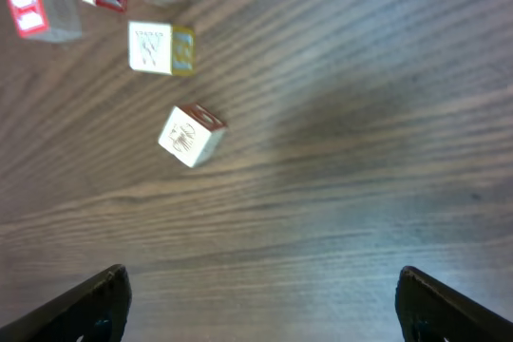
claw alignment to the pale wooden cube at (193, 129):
4.5 centimeters to the left, 1.2 centimeters up.
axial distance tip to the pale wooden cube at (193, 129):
12.1 centimeters.
